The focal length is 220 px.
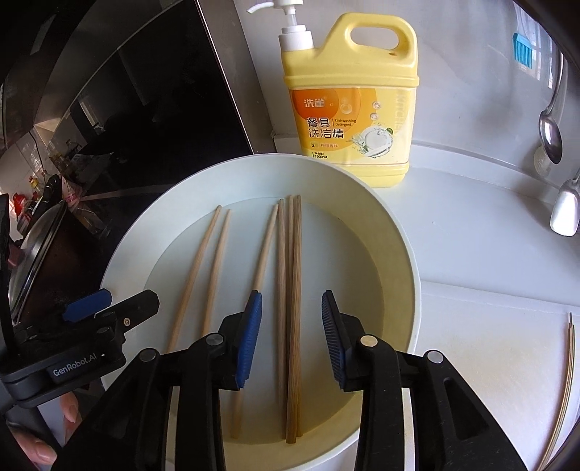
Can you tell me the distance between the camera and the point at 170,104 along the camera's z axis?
0.735 ft

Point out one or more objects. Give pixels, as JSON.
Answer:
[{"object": "white bench", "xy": [489, 326]}]

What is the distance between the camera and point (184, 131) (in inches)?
10.35

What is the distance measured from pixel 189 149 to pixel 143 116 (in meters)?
0.10

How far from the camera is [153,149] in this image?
30.6 centimetres

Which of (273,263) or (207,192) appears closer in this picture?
(273,263)

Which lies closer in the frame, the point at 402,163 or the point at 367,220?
the point at 367,220

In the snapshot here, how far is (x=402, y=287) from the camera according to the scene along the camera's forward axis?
13.7 centimetres

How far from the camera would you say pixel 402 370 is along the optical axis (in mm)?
66

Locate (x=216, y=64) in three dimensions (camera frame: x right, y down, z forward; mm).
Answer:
(-82, -201, 173)

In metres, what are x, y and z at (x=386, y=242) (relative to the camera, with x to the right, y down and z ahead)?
(0.074, -0.004, 0.162)

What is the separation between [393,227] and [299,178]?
0.12m

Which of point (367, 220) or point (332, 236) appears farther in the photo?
point (332, 236)

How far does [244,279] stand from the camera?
0.683 feet

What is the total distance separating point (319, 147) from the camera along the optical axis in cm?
23.5

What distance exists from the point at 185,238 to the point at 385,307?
0.23 m

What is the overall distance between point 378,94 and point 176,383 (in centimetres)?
25.3

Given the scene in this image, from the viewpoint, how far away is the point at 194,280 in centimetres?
21.7
